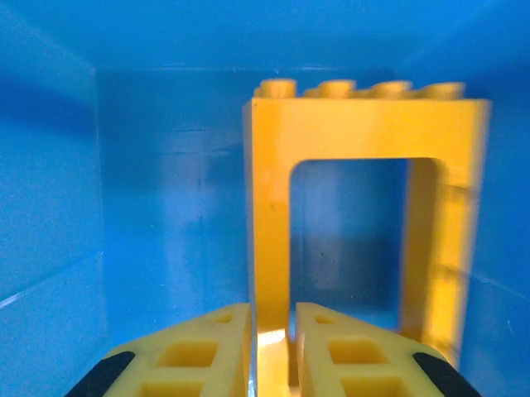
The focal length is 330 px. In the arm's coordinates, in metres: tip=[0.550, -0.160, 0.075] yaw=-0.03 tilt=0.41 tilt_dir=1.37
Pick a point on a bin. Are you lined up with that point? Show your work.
Bin: at (124, 94)
Going straight down, the gripper lands at: (273, 321)
Gap right in the image ≈ -0.054 m
Gap up in the image ≈ 0.074 m
Image right, in the arm's axes = (cos(yaw), sin(yaw)) = (cos(-0.03), sin(-0.03)) = (1.000, -0.030)
Image up, in the arm's axes = (-sin(yaw), cos(yaw)) = (0.030, 1.000)
Move = gap right × image right + gap up × image up = -0.054 × (1.000, -0.030) + 0.074 × (0.030, 1.000) = (-0.052, 0.076) m
New position = tip + move = (0.550, -0.160) + (-0.052, 0.076) = (0.498, -0.084) m
Distance to move = √((-0.052)² + 0.076²) = 0.092 m
Lined up (within 0.02 m)? 0.092 ≥ 0.02, so no
